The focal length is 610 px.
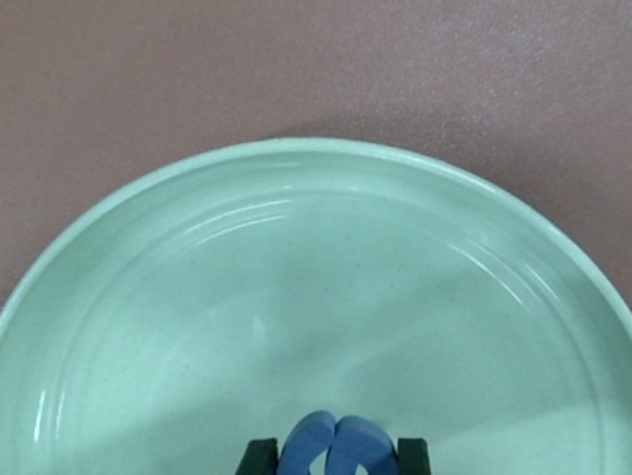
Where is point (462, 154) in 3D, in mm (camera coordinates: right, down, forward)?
(42, -24, 172)

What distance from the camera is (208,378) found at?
18.8cm

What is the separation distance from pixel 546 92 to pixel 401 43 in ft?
0.141

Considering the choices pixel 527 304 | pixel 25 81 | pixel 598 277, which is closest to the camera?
pixel 598 277

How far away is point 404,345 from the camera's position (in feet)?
0.586

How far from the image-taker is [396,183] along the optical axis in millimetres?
159

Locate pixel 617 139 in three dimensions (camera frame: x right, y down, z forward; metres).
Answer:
(0.086, -0.028, 0.166)

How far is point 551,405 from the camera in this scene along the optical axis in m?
0.173

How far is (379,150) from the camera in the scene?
0.491 feet

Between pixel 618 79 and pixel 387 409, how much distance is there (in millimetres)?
117

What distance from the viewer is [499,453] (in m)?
0.179

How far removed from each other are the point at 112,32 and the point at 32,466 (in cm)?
13.0

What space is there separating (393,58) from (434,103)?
0.056ft

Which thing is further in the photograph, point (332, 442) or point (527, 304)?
point (527, 304)

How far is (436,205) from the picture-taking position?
0.531 feet

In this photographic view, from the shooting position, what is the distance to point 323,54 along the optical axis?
17.4 cm

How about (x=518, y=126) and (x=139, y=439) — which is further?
(x=139, y=439)

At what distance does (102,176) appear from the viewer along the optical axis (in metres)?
0.188

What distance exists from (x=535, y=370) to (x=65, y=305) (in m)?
0.137

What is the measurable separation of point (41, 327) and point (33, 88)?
70mm

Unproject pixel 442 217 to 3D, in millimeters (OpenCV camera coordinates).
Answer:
(35, -5, 164)

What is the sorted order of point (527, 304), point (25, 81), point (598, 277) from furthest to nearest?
point (25, 81) > point (527, 304) > point (598, 277)
